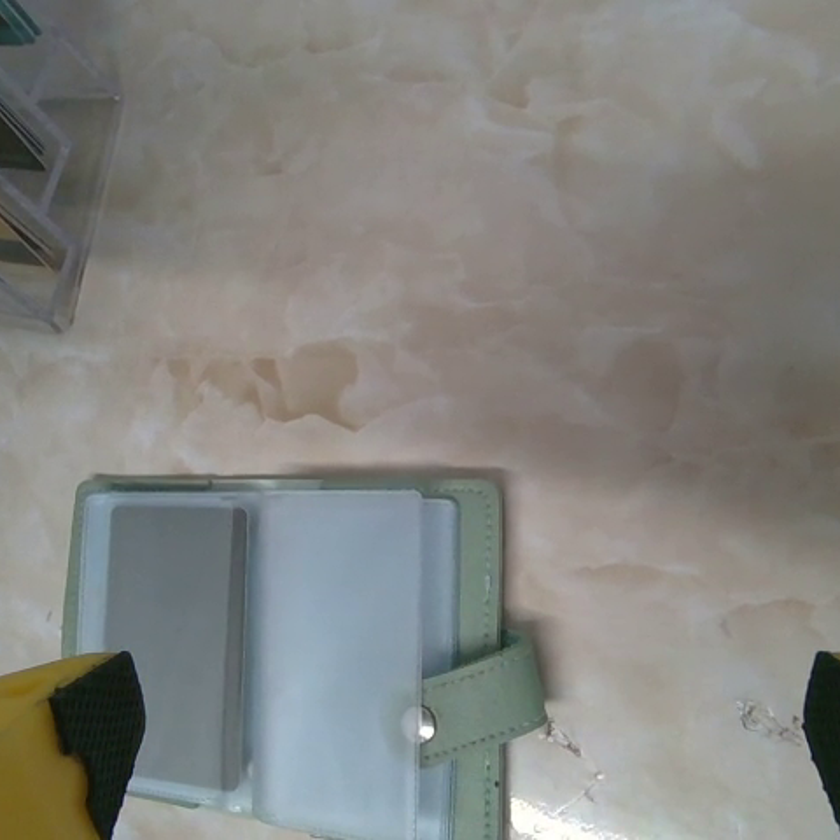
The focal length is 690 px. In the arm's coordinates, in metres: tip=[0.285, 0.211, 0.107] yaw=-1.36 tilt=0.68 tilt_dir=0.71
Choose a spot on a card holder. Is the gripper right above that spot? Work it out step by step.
Card holder: pixel (349, 648)
Spot straight below the gripper: (603, 606)
Error right in the picture ≈ -0.073 m
Error up in the picture ≈ -0.014 m
Picture right, in the arm's axes = (cos(yaw), sin(yaw)) = (cos(-1.36), sin(-1.36)) = (0.209, -0.978)
Picture up, in the arm's axes = (-sin(yaw), cos(yaw)) = (0.978, 0.209)
Move = error right × picture right + error up × picture up = -0.073 × (0.209, -0.978) + (-0.014) × (0.978, 0.209) = (-0.029, 0.068) m
New position = tip + move = (0.285, 0.211) + (-0.029, 0.068) = (0.256, 0.279) m
Distance to move = √((-0.029)² + 0.068²) = 0.074 m
Lined up (within 0.02 m)? 0.074 ≥ 0.02, so no
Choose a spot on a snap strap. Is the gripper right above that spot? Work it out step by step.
Snap strap: pixel (489, 697)
Spot straight below the gripper: (603, 606)
Error right in the picture ≈ -0.028 m
Error up in the picture ≈ -0.023 m
Picture right, in the arm's axes = (cos(yaw), sin(yaw)) = (cos(-1.36), sin(-1.36)) = (0.209, -0.978)
Picture up, in the arm's axes = (-sin(yaw), cos(yaw)) = (0.978, 0.209)
Move = error right × picture right + error up × picture up = -0.028 × (0.209, -0.978) + (-0.023) × (0.978, 0.209) = (-0.028, 0.023) m
New position = tip + move = (0.285, 0.211) + (-0.028, 0.023) = (0.257, 0.234) m
Distance to move = √((-0.028)² + 0.023²) = 0.036 m
Lined up (within 0.02 m)? 0.036 ≥ 0.02, so no
